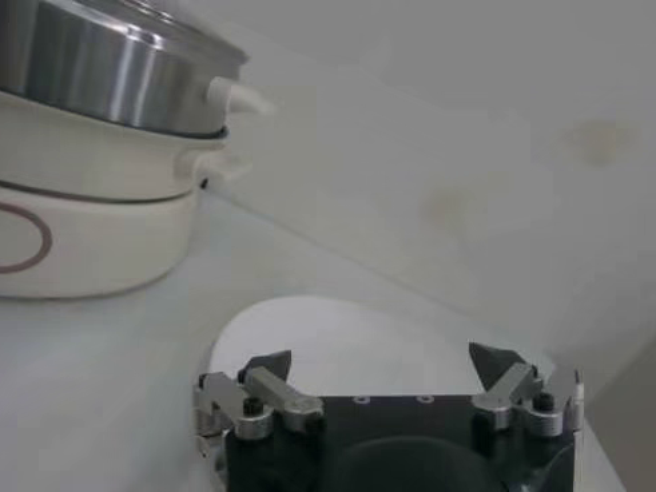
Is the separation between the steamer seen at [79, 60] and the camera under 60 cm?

yes

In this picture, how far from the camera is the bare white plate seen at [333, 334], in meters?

0.448

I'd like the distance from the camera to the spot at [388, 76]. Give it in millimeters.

636

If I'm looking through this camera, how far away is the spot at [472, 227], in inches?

25.8

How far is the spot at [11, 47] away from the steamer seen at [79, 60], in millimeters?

32

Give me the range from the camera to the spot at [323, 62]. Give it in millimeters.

660

